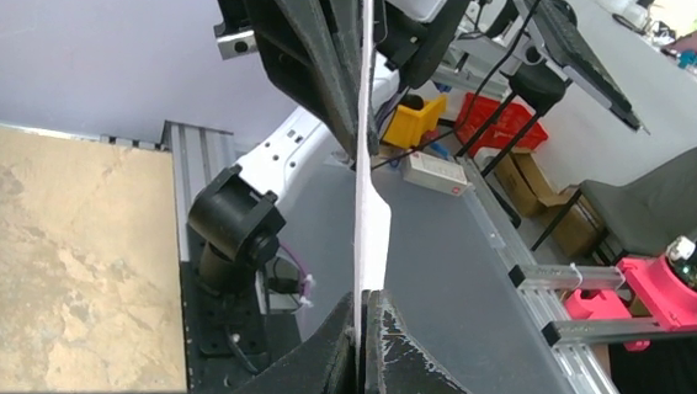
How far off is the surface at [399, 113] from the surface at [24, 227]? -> Close to 573 millimetres.
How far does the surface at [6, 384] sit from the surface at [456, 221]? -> They're about 654 millimetres apart.
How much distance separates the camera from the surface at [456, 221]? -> Approximately 901 millimetres.
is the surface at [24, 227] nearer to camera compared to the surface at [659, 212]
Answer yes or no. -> Yes
